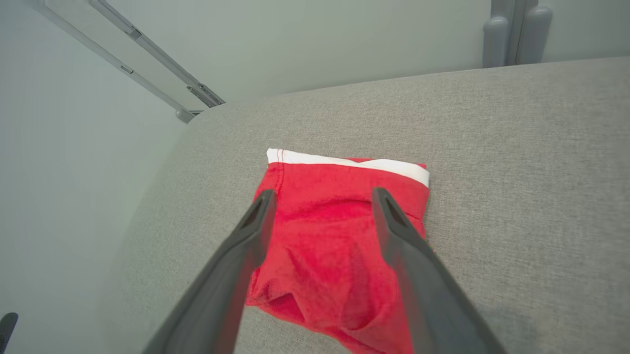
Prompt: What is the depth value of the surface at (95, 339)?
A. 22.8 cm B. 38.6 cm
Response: B. 38.6 cm

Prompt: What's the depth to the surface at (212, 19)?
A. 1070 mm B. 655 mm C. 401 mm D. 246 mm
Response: B. 655 mm

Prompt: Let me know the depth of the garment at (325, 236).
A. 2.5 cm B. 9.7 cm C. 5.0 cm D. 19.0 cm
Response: D. 19.0 cm

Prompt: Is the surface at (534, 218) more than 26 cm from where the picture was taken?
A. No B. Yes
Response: A. No

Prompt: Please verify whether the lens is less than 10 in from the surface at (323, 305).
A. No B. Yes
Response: B. Yes

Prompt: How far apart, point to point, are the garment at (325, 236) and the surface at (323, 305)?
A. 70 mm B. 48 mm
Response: B. 48 mm

